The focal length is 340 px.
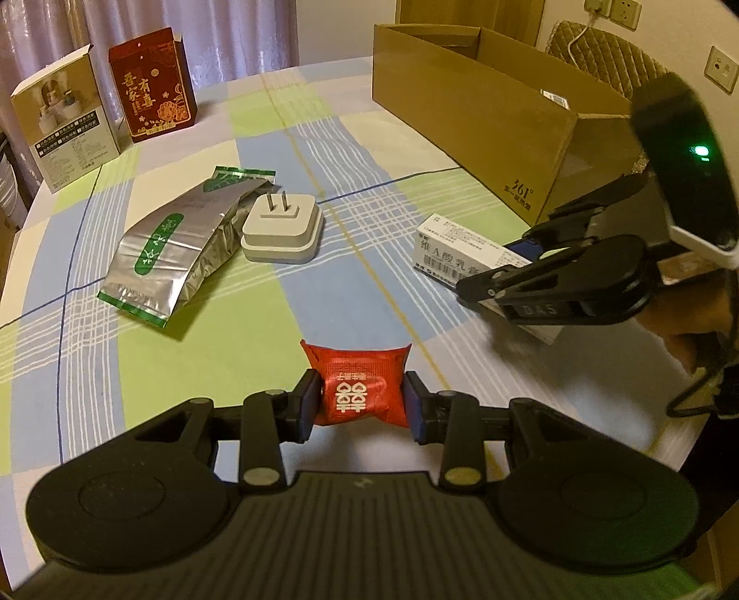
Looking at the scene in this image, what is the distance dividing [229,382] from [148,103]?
435 mm

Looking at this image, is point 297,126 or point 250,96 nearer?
point 297,126

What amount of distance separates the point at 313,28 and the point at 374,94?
2.830 ft

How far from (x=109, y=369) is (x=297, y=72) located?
611 mm

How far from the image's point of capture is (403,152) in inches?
15.06

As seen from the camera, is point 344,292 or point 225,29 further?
point 225,29

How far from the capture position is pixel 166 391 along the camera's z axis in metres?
0.205

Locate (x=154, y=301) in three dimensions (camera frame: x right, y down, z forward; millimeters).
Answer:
(-150, 5, 217)

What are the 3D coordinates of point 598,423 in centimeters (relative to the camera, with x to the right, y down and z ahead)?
(17.0, 9.3, 19.3)

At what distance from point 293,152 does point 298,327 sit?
238 millimetres

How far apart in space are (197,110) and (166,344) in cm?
44.1

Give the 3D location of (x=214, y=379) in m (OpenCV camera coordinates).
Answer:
(-0.100, 0.057, 0.213)

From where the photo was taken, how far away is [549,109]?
0.739 feet

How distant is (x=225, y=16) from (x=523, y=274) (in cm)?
150.2

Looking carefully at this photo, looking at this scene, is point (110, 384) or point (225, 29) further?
point (225, 29)

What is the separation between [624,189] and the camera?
0.525 ft

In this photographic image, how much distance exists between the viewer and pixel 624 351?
227 millimetres

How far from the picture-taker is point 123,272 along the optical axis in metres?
0.224

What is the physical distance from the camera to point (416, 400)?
0.369 ft

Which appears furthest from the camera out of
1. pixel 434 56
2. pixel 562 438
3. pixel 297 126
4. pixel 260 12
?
pixel 260 12

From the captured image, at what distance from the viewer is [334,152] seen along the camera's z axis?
1.237 ft

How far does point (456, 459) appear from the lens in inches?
2.61

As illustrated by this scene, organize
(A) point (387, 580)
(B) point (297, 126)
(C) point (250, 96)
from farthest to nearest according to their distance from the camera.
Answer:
(C) point (250, 96) → (B) point (297, 126) → (A) point (387, 580)
